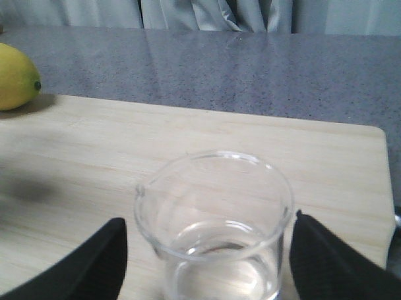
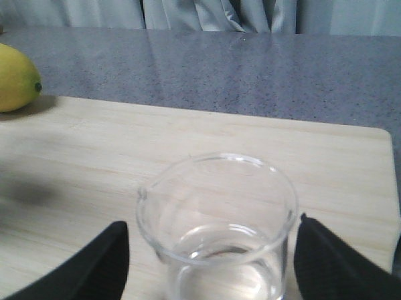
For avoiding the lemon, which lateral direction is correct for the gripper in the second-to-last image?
right

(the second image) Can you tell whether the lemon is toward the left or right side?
left

